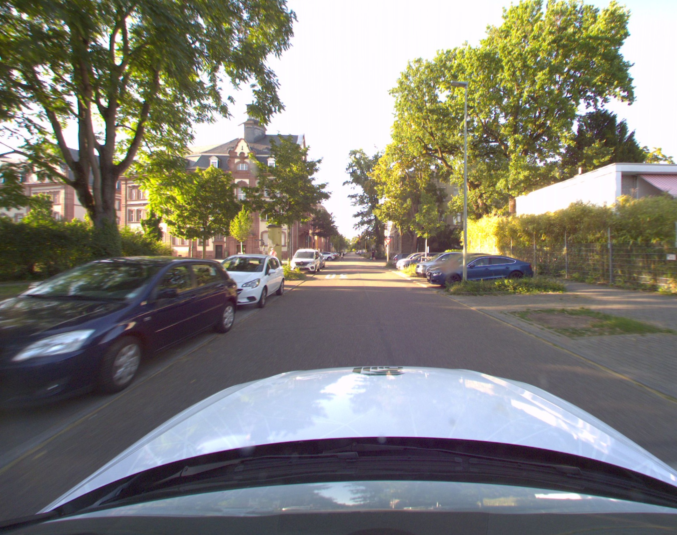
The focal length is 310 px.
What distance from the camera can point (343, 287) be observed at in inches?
549

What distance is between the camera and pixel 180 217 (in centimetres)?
3353

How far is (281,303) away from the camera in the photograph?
1006 centimetres

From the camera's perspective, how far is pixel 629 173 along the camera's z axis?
1526 cm

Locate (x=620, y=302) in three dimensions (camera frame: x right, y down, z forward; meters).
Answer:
(8.04, 1.00, 7.99)

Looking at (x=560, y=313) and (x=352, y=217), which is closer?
(x=560, y=313)

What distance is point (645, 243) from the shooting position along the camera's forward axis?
32.1 ft

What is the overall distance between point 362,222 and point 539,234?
44591 mm

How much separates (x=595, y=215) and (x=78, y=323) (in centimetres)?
1604

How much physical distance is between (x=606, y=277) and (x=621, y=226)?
2.14 meters

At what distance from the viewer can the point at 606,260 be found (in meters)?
11.3

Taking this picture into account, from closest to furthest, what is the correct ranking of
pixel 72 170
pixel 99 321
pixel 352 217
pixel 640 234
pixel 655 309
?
pixel 99 321 → pixel 655 309 → pixel 640 234 → pixel 72 170 → pixel 352 217

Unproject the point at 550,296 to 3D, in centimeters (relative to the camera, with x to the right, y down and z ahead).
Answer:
(695, 96, 943)

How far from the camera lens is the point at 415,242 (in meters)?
50.1

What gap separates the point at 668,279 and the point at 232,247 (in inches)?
2140

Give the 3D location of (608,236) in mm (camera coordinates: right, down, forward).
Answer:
(11044, -1203, 11369)

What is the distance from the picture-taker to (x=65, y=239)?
15.2 metres

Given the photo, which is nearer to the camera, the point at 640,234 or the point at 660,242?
the point at 660,242

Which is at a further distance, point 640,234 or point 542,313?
point 640,234

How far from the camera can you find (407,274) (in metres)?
19.9

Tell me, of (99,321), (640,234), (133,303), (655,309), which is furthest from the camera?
(640,234)

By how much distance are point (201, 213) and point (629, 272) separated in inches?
1404

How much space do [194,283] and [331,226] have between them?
5431cm
